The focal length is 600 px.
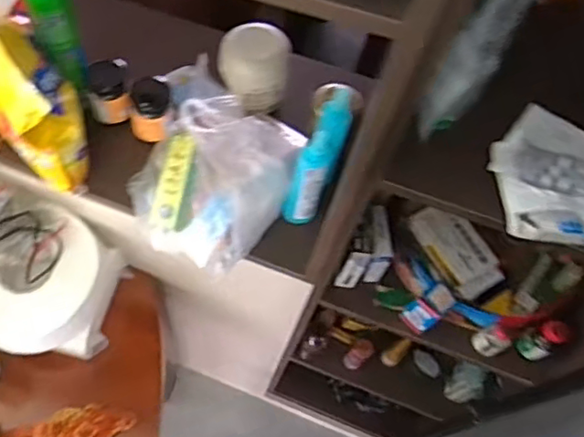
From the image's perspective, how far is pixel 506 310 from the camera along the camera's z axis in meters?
0.981

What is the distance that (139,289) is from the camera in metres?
1.068

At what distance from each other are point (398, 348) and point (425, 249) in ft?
1.223

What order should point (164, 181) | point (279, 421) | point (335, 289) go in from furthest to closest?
point (279, 421) > point (335, 289) > point (164, 181)

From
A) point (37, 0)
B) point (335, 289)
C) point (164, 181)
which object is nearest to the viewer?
point (37, 0)

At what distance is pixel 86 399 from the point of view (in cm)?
103.4

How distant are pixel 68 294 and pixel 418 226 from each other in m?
0.561

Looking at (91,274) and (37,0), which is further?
(91,274)

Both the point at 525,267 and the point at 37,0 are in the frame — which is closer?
the point at 37,0

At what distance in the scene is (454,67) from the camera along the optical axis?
573mm

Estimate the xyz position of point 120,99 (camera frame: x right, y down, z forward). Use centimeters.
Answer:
(-26.4, -18.2, 88.2)

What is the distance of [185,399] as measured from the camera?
1697 mm

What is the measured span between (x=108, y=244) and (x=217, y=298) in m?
0.239

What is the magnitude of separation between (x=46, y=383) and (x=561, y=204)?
859 mm

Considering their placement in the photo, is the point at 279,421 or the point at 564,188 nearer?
the point at 564,188

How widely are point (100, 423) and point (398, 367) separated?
2.108ft

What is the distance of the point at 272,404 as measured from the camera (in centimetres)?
161.6

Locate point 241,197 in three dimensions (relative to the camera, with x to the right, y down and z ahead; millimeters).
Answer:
(-70, -29, 807)

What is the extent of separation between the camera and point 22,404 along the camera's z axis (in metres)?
1.007

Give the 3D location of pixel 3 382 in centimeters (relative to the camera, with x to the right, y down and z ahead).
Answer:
(-49.4, 28.2, 99.1)

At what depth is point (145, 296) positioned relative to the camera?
3.534ft

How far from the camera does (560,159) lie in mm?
599

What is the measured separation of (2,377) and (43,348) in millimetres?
138
